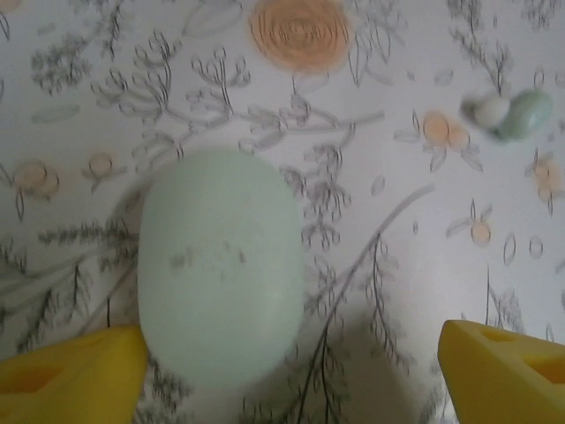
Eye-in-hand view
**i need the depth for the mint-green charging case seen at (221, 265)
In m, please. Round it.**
0.08 m

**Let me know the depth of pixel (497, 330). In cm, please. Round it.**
8 cm

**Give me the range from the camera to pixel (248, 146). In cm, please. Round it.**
12 cm

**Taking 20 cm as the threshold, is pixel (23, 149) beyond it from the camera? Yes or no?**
No

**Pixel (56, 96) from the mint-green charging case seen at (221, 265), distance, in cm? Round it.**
8 cm

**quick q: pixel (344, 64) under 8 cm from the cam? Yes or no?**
No

